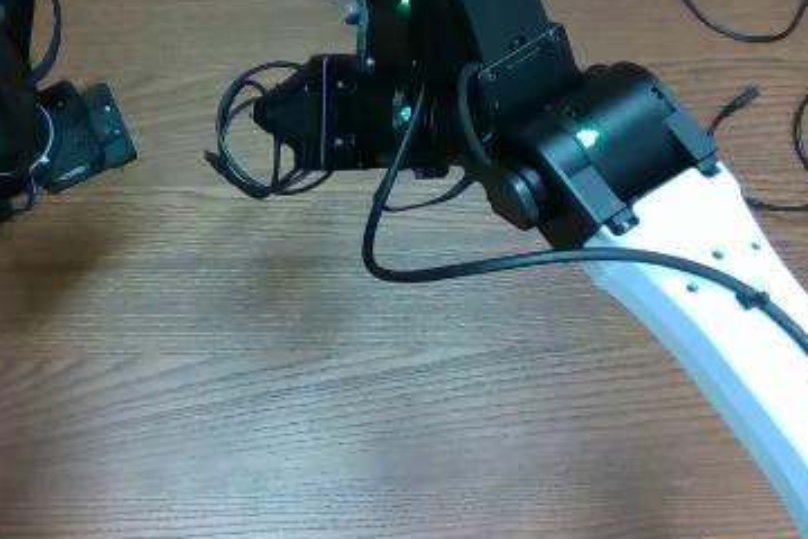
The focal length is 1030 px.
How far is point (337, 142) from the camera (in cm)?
57.9
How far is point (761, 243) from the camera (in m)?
0.44
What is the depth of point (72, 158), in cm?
72.2
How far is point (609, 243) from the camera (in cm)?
44.4
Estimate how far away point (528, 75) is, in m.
0.49
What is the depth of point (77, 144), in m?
0.72
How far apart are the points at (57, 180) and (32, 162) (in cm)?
3.1
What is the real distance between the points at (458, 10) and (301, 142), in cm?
13.8
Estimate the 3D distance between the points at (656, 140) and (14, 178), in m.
0.43
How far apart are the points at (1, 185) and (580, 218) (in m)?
0.42
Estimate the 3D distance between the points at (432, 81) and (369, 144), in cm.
5.5
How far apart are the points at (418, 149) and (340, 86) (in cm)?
5.8
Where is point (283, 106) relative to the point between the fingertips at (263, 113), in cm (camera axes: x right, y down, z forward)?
1.3, -0.3, -1.6
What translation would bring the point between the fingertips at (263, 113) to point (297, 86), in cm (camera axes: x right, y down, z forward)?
2.1, -1.2, -4.6
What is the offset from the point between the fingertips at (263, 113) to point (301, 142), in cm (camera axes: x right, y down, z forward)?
2.2, 2.5, -8.6
